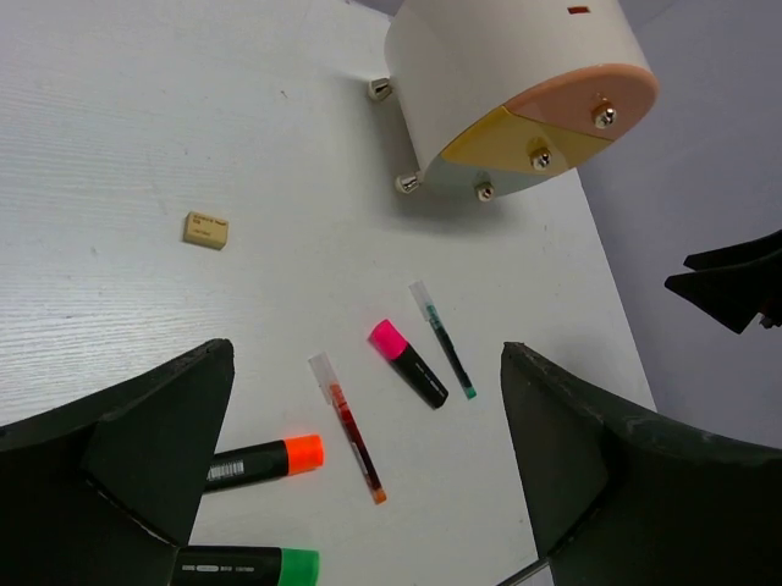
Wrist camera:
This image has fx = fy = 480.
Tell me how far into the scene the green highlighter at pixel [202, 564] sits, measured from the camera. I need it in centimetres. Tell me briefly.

It's roughly 31.6 centimetres from the lens.

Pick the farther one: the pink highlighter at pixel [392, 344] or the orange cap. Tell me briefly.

The pink highlighter is deeper.

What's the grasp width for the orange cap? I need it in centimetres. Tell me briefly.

I'd say 3.0 centimetres.

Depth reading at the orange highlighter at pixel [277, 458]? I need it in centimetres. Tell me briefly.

36.5 centimetres, roughly.

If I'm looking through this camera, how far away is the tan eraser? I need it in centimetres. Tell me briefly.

The depth is 39.0 centimetres.

